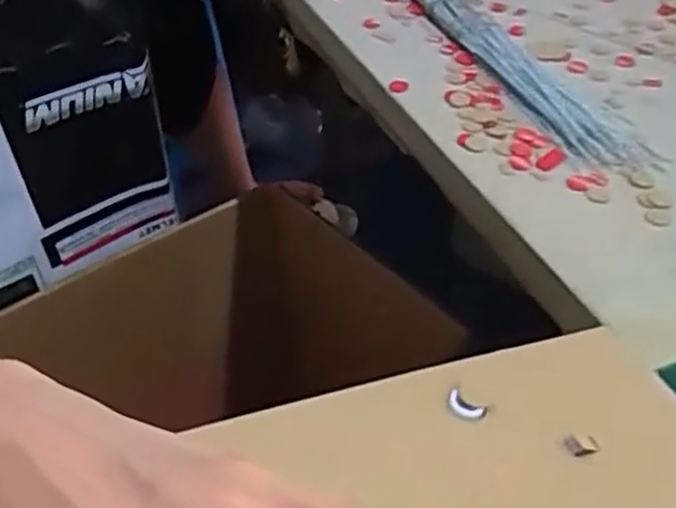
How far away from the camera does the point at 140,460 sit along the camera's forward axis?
207mm

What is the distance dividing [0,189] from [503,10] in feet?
1.720

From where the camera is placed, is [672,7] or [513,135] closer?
[513,135]

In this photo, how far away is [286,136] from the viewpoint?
5.872ft

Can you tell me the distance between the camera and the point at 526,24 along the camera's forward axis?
62.5cm

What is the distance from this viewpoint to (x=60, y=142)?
0.788 meters

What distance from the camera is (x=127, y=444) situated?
213mm

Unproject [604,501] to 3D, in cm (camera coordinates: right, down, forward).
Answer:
(8.9, 8.4, 26.4)

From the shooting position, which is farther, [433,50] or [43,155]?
[43,155]

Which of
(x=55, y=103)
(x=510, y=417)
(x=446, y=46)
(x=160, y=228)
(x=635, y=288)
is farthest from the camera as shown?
(x=160, y=228)

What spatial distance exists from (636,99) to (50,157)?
568 mm

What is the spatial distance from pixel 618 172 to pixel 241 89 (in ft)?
4.736

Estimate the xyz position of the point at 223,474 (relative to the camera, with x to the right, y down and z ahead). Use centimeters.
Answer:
(-3.3, 6.2, 20.9)

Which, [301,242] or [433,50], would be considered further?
[301,242]

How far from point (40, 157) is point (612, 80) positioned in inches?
22.02

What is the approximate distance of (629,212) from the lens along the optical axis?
45.1 centimetres

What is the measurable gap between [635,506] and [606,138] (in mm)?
285

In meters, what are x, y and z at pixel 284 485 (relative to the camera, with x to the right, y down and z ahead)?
(-0.016, 0.067, 0.217)

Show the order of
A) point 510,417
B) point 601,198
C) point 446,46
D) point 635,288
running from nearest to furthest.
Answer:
point 510,417 → point 635,288 → point 601,198 → point 446,46

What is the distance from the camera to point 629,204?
0.455m

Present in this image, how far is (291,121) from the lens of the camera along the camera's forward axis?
1792mm

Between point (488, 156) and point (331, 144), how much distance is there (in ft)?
4.190

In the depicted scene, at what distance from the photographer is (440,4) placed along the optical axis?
634 mm
